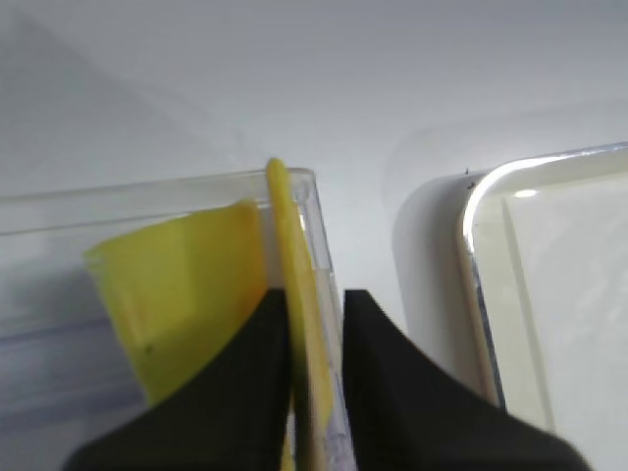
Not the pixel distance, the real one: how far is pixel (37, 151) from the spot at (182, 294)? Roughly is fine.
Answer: 114 mm
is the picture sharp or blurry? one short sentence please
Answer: it's fairly soft and blurry, especially the dark shape at the bottom.
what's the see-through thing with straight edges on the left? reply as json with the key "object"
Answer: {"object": "clear plastic container"}
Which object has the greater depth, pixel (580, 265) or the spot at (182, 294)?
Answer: pixel (580, 265)
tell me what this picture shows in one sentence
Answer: a close-up of thin yellow pieces at a clear container on a pale surface, with a dark gripper shape at the bottom and part of another rounded-corner container on the right.
